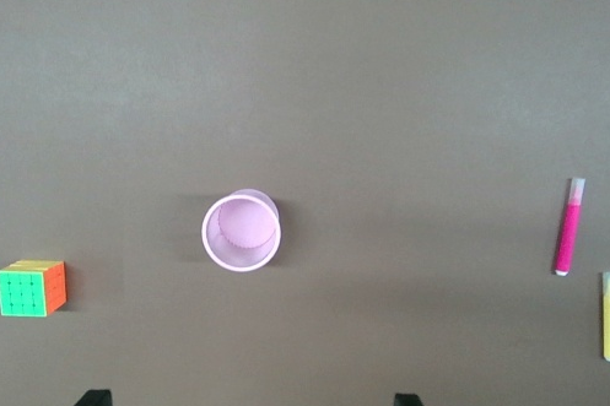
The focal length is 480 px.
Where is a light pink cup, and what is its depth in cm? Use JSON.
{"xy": [239, 232], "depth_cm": 63.7}
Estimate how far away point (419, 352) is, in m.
0.68
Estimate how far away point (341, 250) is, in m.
0.65
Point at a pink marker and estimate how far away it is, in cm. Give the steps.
Pixel: (578, 183)
Edge pixels: (561, 275), (577, 179)
Span in the image = sqrt((577 - 561)**2 + (275 - 179)**2) = 97 px
Physical span ~ 13.2 cm
Distance from the camera = focal length * physical span / span in the image = 480 * 13.2 / 97 = 65.3 cm
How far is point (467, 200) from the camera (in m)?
0.64
